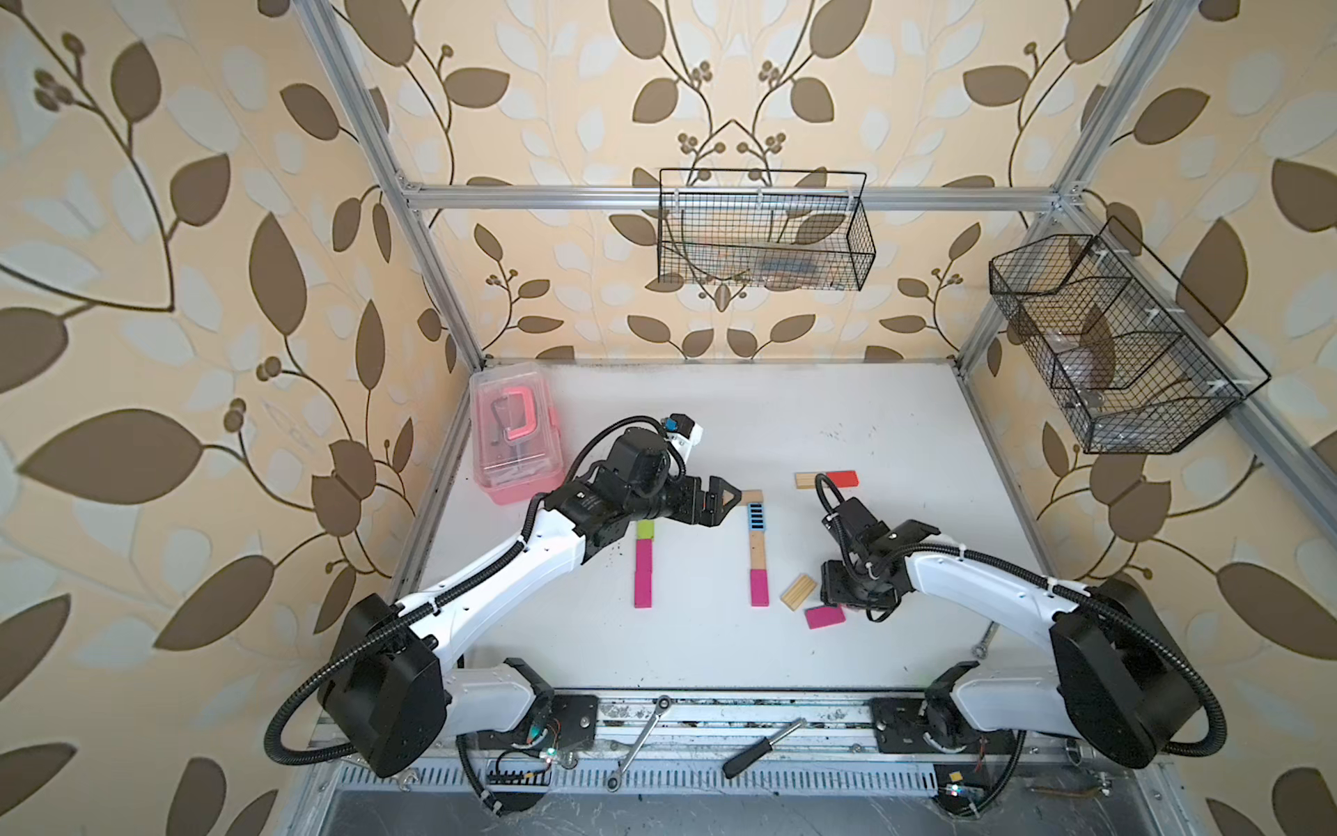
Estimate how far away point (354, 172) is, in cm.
87.7
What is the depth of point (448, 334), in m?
1.162
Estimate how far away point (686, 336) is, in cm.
121.1
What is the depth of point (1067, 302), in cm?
88.4
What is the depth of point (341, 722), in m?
0.430
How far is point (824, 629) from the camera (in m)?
0.847
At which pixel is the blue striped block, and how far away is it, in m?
(757, 515), 0.956 m
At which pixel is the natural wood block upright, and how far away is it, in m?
(757, 538), 0.935 m
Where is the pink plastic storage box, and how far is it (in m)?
(517, 449), 0.969 m
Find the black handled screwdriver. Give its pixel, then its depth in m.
(748, 755), 0.721 m
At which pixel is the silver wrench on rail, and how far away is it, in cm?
(613, 782), 70.2 cm
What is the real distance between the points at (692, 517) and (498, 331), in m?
0.770
